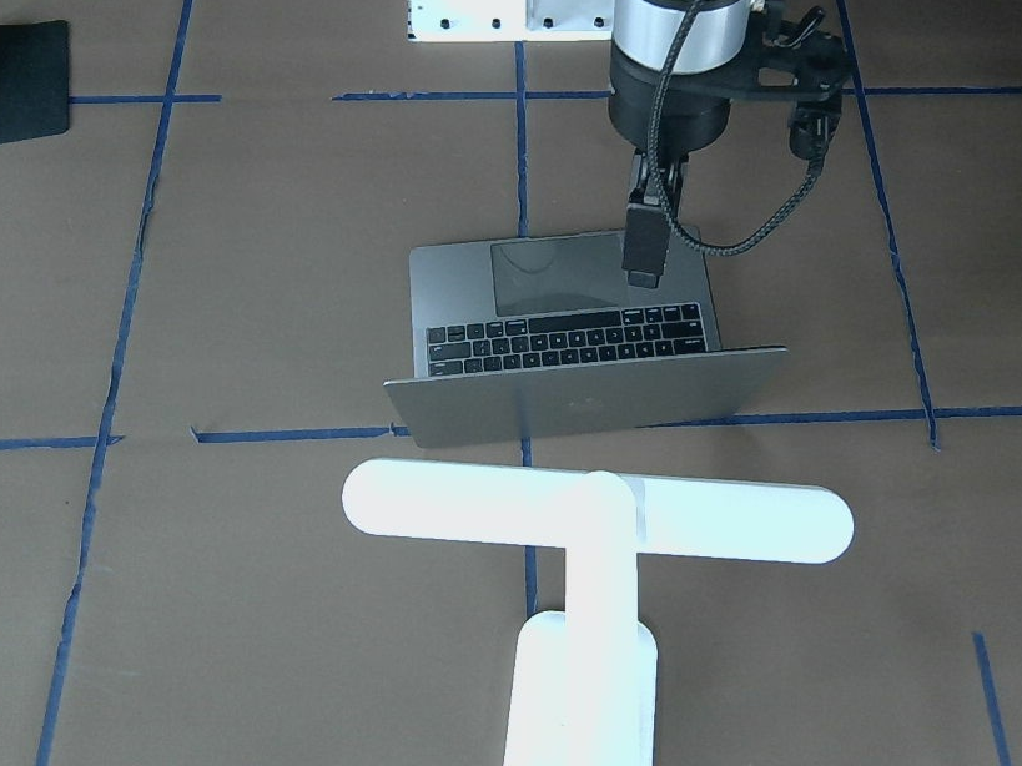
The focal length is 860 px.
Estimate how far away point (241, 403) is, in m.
0.836
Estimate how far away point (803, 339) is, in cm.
88.6
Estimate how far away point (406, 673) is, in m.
0.744
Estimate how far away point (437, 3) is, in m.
1.031
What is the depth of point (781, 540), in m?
0.462
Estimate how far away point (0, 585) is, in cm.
75.5
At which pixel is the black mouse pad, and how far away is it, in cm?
(1, 82), 97.0 cm
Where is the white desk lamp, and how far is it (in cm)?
(583, 688), 42.2 cm
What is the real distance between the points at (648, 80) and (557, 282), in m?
0.418
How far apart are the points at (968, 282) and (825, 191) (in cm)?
18.1
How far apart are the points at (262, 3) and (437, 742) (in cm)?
84.2
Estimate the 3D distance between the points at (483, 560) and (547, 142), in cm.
46.2
